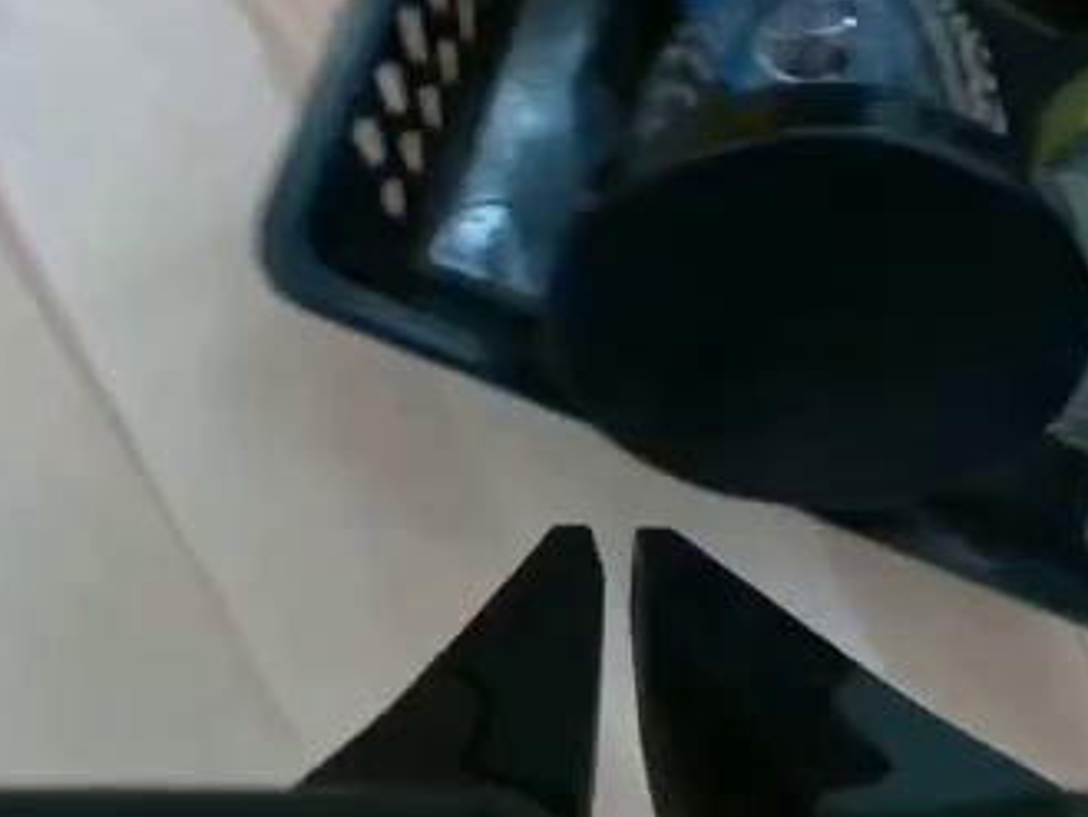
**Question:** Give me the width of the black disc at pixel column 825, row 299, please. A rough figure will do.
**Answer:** Approximately 4 cm.

